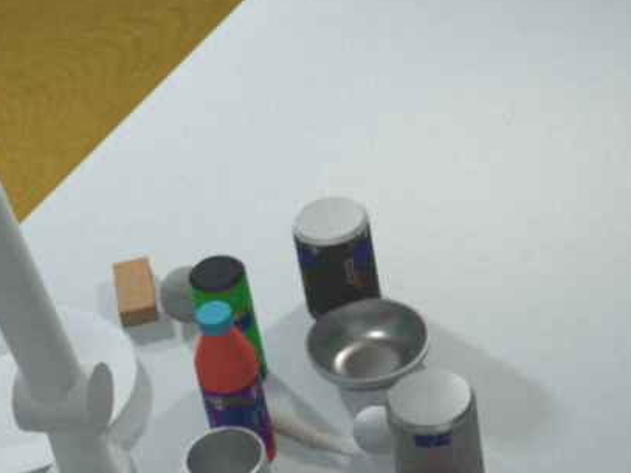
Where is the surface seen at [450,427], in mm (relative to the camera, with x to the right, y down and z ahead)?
(108, 153, 1338)

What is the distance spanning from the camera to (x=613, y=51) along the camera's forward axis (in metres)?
1.935

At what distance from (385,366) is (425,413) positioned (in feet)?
0.694

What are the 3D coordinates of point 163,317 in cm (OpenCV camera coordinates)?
(-15.4, 8.2, 167.0)

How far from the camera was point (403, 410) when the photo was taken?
1356 mm

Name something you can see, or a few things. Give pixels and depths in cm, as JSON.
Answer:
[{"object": "ball", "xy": [372, 431], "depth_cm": 144.7}, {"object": "can", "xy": [335, 253], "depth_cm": 155.7}]

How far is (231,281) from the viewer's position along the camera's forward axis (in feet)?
4.869

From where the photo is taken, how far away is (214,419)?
1.444 metres

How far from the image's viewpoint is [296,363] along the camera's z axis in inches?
62.42

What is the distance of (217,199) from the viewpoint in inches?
71.62

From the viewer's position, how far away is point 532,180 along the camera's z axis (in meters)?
1.762

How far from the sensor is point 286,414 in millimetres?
1508

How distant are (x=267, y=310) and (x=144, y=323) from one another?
4.94 inches
